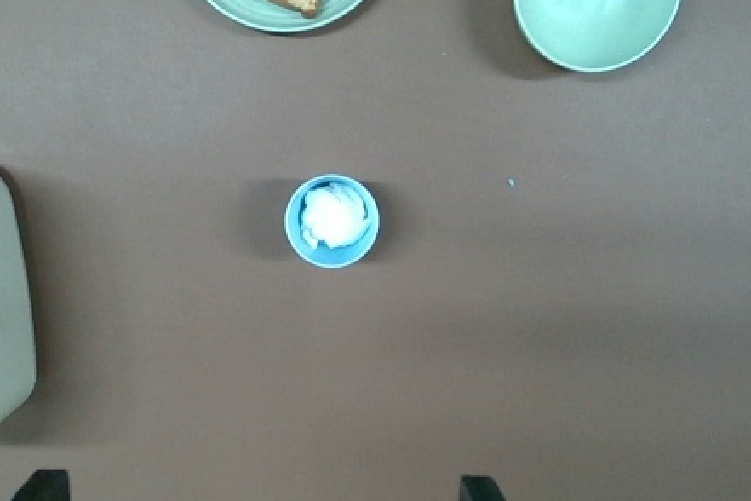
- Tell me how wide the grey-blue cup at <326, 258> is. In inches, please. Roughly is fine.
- 3 in
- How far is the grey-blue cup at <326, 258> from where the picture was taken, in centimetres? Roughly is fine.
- 57 cm
